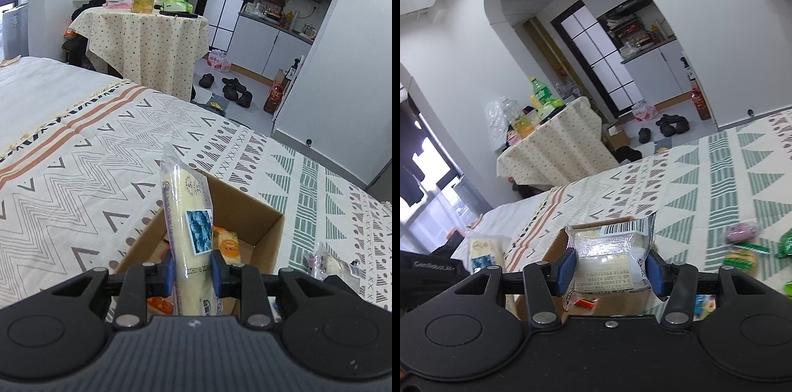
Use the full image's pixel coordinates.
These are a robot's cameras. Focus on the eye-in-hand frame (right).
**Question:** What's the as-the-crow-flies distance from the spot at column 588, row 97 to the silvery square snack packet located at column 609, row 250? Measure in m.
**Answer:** 3.443 meters

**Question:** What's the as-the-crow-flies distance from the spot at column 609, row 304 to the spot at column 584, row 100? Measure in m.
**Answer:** 1.094 meters

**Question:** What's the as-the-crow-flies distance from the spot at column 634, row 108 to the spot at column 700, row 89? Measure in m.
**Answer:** 1.220 meters

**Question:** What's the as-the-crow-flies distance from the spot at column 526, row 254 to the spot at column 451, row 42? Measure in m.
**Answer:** 1.982 meters

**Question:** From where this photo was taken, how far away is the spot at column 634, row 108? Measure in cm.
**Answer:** 257.5 centimeters

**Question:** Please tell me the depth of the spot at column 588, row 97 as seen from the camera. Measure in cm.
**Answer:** 320.7 centimeters

